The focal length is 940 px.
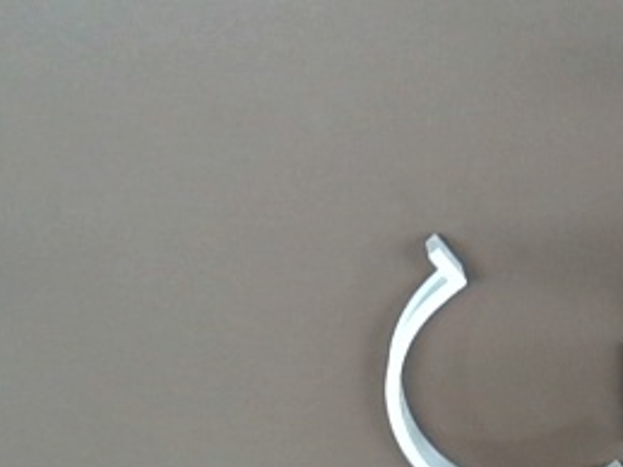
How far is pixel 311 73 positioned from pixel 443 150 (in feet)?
0.26

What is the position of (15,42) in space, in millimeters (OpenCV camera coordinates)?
(-149, -97, 509)

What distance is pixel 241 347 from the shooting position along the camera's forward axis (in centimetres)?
53.8

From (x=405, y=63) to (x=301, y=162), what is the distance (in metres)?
0.08

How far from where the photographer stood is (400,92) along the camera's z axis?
0.49 m

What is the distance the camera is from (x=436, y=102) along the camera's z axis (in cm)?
48.5

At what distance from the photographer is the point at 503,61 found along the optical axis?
1.554 ft

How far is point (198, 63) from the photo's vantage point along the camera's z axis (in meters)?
0.50

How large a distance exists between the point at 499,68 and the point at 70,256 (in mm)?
255

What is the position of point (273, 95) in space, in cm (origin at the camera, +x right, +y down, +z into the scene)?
(-1.8, -7.1, 49.6)

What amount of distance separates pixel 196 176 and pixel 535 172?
181 millimetres

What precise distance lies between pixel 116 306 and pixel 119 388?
0.05m

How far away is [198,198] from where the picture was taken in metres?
0.52

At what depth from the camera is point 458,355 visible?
521 millimetres

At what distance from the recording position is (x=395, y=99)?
1.599 ft

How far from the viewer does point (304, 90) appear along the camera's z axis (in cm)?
49.3

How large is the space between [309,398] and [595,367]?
165 millimetres

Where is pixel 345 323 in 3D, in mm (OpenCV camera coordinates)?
(20, 51, 525)
